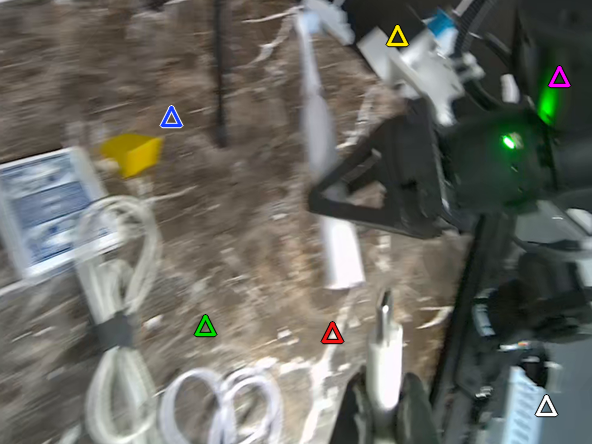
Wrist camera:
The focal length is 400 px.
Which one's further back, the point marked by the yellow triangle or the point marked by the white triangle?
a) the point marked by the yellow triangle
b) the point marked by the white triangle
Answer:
b
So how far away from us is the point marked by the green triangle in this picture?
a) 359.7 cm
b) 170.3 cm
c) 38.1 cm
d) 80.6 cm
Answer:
c
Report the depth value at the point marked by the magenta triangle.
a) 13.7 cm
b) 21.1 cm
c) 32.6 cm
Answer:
a
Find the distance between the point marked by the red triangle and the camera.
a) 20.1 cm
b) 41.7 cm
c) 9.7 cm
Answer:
b
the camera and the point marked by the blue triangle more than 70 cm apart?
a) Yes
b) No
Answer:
b
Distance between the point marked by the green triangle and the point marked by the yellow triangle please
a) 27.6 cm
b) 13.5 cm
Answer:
a
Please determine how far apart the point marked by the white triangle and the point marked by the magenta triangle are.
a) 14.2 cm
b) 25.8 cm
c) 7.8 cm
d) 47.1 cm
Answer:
d
